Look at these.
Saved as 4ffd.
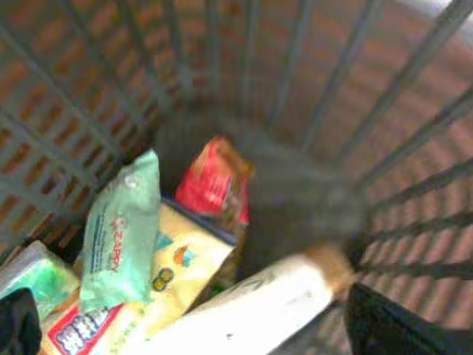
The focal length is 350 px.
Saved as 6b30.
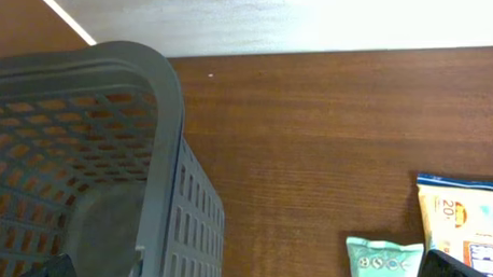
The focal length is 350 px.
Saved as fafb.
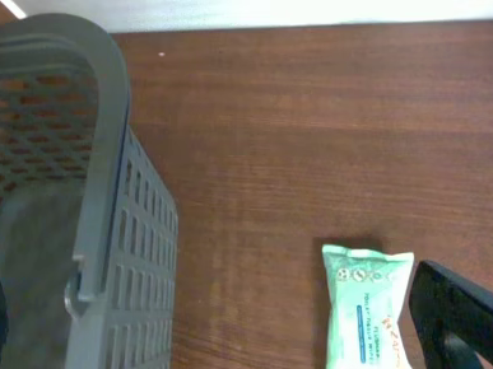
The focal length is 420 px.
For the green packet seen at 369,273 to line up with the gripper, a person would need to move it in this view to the left.
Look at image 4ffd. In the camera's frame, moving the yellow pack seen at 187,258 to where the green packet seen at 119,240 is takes 2.1 inches left, 0.7 inches up and 0.6 inches back.
